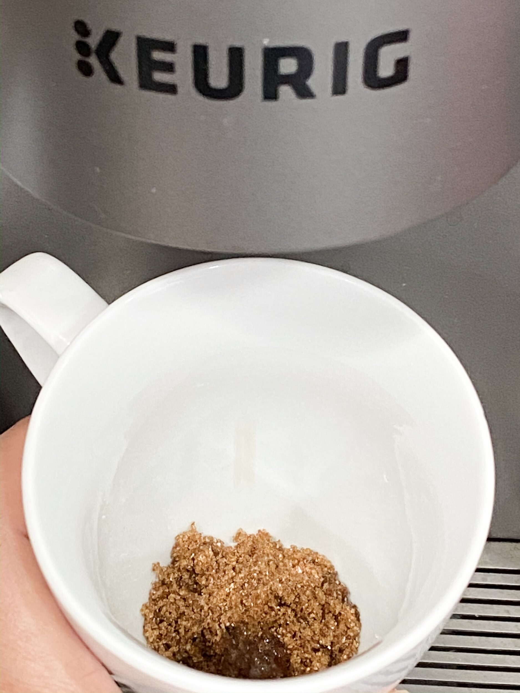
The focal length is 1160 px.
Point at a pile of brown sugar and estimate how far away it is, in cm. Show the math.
Position in the image: (249, 608)
Opposite edges: (151, 595), (359, 622)
Apparent span = √((359 − 151)² + (622 − 595)²) = 210 px
Real span ≈ 4.2 cm
Distance from the camera = focal length × real span ÷ apparent span = 1160 × 4.2 ÷ 210 = 23.2 cm
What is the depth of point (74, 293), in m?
0.209
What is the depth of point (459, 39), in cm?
13.5
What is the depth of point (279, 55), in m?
0.131
